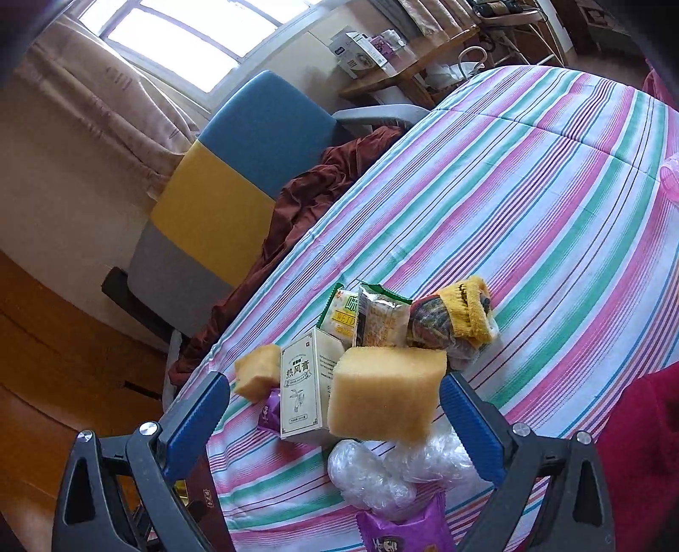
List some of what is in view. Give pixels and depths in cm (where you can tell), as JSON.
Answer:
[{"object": "red cloth", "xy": [637, 446]}, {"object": "clear plastic bag", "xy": [382, 471]}, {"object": "white carton", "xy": [307, 388], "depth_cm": 20.7}, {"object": "yellow sponge", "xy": [386, 397], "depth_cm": 13.5}]

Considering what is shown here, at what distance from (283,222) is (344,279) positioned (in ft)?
1.033

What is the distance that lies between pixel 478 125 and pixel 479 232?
20.4 cm

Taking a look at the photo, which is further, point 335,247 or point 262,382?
point 335,247

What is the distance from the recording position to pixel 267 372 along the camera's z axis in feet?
1.002

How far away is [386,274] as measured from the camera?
0.280 m

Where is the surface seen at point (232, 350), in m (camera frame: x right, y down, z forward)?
(-0.186, 0.100, 0.447)

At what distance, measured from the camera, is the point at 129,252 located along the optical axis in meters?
1.045

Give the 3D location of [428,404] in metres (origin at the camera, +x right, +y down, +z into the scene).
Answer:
(0.054, 0.061, 0.132)

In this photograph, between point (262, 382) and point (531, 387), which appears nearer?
point (531, 387)

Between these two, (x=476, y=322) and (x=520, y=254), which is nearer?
(x=476, y=322)

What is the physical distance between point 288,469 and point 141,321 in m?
1.276

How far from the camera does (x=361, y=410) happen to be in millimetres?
141

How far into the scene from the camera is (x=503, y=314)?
167 millimetres

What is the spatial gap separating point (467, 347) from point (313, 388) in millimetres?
122

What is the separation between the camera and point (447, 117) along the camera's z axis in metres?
0.329

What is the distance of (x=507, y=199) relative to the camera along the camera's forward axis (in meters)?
0.202

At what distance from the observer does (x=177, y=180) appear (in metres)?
0.799
